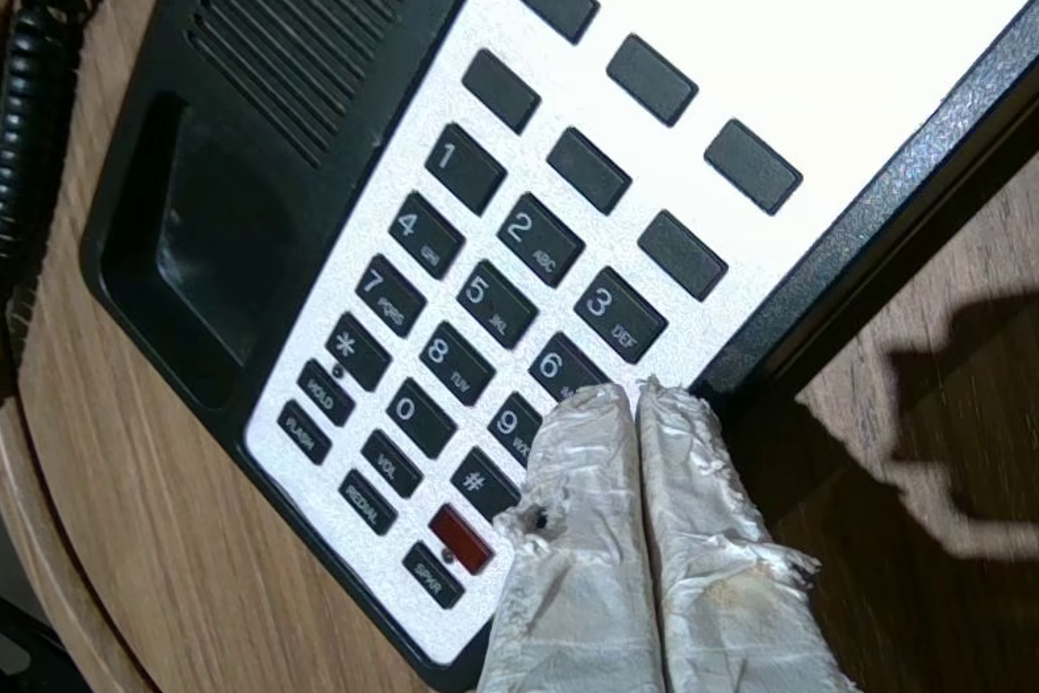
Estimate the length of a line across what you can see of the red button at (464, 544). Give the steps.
Physical size ≈ 1.5 cm
Endpoints: (437, 514), (484, 566)
Size in pixels = √((484 − 437)² + (566 − 514)²) = 70 px
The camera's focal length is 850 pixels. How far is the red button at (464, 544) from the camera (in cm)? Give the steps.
Depth = focal length × physical size / size in pixels = 850 × 1.5 / 70 = 18.2 cm
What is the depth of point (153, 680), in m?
0.274
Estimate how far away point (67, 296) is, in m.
0.266
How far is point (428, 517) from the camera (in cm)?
18.1
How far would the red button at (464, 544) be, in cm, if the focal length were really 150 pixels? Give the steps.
Depth = focal length × physical size / size in pixels = 150 × 1.5 / 70 = 3.2 cm
